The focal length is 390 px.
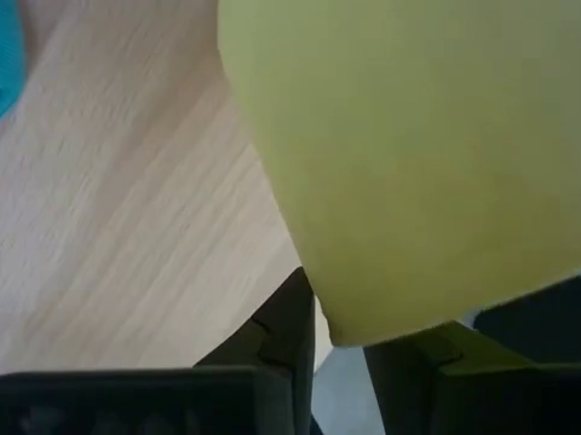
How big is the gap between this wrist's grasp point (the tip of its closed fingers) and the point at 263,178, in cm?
7.7

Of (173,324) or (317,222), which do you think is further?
(173,324)

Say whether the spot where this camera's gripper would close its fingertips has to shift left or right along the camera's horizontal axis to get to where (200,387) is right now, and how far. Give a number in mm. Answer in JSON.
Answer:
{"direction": "left", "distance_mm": 23}

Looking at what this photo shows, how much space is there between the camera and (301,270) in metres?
0.100

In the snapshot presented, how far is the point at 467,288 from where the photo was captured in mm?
63

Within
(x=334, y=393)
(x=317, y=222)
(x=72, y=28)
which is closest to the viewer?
(x=317, y=222)

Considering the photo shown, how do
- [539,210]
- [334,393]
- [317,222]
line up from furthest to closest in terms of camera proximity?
1. [334,393]
2. [317,222]
3. [539,210]

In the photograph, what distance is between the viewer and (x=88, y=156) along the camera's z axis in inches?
5.46

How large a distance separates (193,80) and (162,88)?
11 mm

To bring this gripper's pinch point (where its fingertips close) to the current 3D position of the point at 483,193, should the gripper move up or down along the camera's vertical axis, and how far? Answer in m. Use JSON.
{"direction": "up", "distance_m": 0.022}

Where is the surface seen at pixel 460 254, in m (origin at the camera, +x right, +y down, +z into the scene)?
(0.028, 0.006, 0.063)

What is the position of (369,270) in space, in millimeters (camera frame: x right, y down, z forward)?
(15, 10, 72)

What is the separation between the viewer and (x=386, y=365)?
0.082 metres

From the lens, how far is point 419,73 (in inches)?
2.47

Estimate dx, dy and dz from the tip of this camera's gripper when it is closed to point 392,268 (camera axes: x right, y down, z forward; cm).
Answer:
(0.3, -0.9, -4.0)

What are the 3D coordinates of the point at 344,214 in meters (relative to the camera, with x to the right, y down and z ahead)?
(0.010, -0.001, 0.074)

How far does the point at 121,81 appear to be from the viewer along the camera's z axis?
132mm

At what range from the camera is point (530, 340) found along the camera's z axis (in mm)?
2038

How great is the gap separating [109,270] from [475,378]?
0.146 metres

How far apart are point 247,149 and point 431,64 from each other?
0.108 metres

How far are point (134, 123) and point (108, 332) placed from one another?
0.304 feet

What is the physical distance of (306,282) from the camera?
0.092 metres

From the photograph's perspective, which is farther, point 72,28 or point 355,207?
point 72,28

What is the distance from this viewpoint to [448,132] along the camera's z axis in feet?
0.201

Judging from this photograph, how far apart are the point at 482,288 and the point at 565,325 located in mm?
2419

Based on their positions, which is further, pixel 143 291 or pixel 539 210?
pixel 143 291
